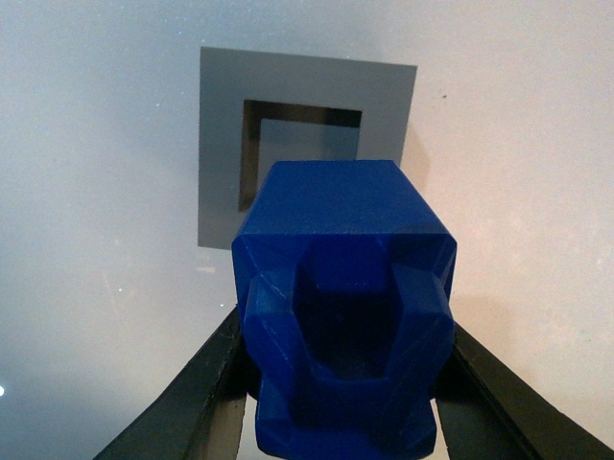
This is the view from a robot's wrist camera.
The real-world distance between point (440, 325) and point (27, 395) is approximately 371 mm.
Of the two, point (207, 134) and point (585, 210), the one nearest the camera is point (207, 134).
From the viewpoint of this photo, point (27, 395) is 311 mm away.
The camera is separated from point (53, 42) by 232 mm.
From the viewpoint of this photo, point (553, 110) is 223 mm away.
The distance from the camera to point (56, 209) is 263 mm.
In this image, the depth of point (440, 325) is roughly 68 mm.
